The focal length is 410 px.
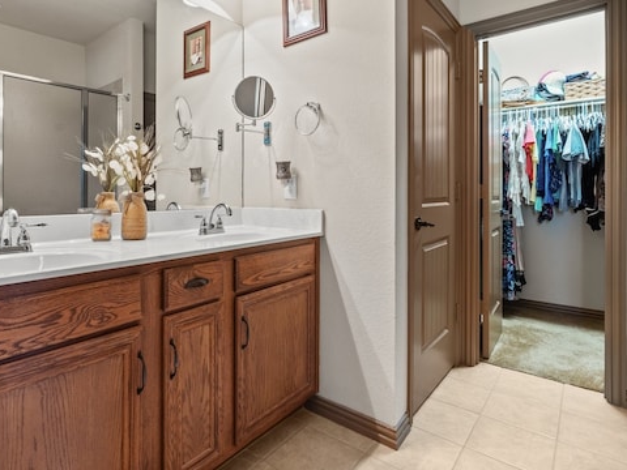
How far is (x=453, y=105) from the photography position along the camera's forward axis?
2403 mm

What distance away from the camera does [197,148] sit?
212 cm

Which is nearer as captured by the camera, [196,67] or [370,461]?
[370,461]

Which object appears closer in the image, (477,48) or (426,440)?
(426,440)

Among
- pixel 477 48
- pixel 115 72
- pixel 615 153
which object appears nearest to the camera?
pixel 115 72

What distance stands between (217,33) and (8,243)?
151cm

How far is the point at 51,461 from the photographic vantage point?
0.94 metres

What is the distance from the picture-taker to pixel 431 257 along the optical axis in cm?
212

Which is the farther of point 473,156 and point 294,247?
point 473,156

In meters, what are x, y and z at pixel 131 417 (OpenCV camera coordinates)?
(-0.51, 0.51, 1.11)

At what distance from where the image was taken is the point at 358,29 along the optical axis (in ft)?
5.83

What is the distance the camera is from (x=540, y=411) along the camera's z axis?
6.81 ft

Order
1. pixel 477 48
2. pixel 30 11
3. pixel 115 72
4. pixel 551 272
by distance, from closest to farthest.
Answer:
1. pixel 30 11
2. pixel 115 72
3. pixel 477 48
4. pixel 551 272

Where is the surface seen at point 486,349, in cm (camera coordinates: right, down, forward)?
(107, 71, 267)

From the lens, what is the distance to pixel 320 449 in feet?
5.56

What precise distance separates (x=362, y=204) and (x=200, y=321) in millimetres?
856

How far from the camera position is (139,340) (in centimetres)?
112

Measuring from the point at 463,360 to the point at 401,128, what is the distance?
5.19 feet

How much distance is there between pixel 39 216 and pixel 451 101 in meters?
2.10

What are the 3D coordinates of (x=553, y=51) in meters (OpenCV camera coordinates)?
(2.01, -1.56, 3.69)

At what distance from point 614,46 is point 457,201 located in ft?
3.22

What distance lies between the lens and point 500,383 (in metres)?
2.37

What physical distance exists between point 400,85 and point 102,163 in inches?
49.6
